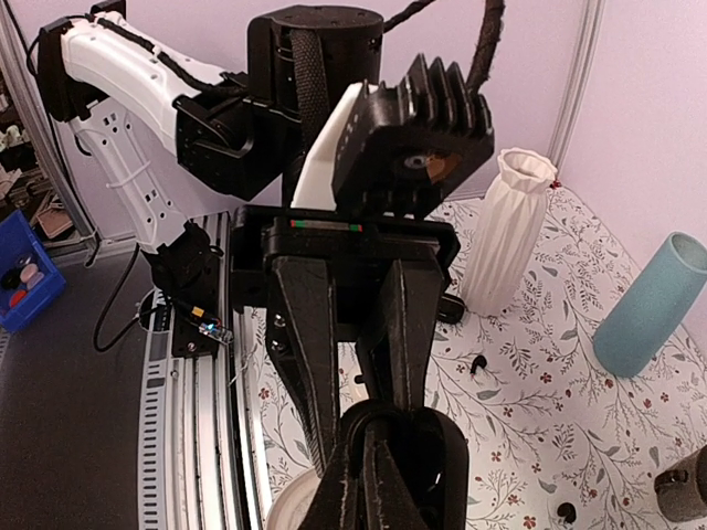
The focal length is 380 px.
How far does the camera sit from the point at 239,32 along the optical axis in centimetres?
47.5

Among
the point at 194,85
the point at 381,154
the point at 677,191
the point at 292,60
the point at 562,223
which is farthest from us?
the point at 562,223

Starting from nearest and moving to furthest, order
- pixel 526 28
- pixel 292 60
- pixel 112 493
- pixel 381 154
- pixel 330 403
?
pixel 381 154
pixel 330 403
pixel 292 60
pixel 112 493
pixel 526 28

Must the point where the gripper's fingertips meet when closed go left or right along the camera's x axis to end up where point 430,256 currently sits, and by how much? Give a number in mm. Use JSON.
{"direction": "right", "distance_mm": 29}

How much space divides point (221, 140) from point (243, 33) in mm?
380

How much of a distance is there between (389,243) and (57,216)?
907 millimetres

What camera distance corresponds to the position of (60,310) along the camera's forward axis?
537 mm

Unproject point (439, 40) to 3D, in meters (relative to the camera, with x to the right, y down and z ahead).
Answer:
(0.142, -0.376, 0.552)

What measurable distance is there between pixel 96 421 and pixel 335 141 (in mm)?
524

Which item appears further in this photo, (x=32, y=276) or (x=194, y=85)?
(x=32, y=276)

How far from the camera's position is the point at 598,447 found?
376 millimetres

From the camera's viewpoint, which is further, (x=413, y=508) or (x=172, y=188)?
(x=172, y=188)

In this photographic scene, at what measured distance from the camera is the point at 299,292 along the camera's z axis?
130mm

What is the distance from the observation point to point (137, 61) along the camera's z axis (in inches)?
9.09

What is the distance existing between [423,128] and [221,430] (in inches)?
17.70

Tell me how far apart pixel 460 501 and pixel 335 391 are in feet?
0.181

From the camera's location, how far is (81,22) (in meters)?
0.233

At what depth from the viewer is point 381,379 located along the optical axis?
0.159 metres

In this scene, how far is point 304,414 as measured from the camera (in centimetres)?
13.6

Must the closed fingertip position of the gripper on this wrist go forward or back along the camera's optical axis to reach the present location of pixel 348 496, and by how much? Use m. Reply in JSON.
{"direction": "back", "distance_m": 0.026}

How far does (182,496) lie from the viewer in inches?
13.86

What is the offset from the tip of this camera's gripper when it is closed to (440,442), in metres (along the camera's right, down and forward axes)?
(0.025, 0.003, 0.012)

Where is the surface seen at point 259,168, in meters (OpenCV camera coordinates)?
(-0.061, -0.060, 0.229)

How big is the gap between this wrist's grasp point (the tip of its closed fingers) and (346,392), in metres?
0.377

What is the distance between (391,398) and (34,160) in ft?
4.381

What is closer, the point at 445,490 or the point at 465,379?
the point at 445,490

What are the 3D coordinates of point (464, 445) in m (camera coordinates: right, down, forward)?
(0.034, 0.057, 0.105)
